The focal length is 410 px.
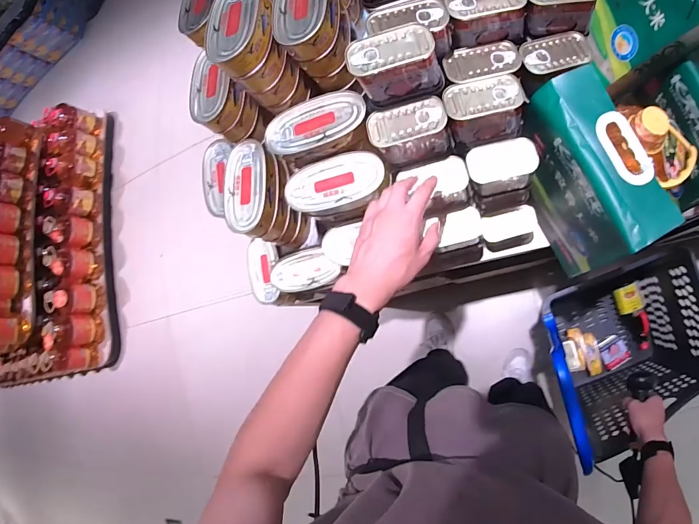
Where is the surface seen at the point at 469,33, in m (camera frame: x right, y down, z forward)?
(0.140, -0.288, 0.434)

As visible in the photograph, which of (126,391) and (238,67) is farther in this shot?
(126,391)

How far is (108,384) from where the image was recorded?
6.265ft

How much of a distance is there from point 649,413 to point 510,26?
63.6 cm

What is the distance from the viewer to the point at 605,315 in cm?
118.1

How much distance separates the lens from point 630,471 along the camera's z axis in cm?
46.0

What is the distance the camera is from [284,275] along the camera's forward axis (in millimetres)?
754

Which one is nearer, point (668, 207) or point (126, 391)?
point (668, 207)

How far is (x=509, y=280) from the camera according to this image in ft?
4.35

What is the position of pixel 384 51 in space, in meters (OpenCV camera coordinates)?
(0.034, -0.234, 0.409)

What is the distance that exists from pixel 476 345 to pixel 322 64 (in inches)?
44.30

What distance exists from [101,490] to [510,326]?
259.4cm

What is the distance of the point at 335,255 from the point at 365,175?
139 millimetres

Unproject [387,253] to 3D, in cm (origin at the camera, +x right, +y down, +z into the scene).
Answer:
(4.1, -0.9, 44.2)

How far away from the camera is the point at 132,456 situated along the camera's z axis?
1867 millimetres

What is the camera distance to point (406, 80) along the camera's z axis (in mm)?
472

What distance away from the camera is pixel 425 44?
39.5 centimetres

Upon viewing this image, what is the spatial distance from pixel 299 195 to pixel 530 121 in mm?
335

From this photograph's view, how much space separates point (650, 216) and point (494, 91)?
0.24 metres

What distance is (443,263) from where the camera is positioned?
774mm
